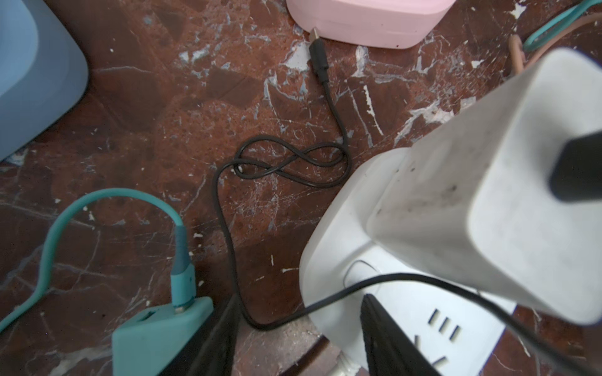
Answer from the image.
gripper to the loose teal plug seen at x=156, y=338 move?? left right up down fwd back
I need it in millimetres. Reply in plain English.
Approximately 64 mm to the left, 13 mm down and 4 mm back.
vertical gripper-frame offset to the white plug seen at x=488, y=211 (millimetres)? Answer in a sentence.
That's 64 mm up, gripper frame.
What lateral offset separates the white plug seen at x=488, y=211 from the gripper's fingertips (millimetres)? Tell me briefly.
Roughly 39 mm to the right.
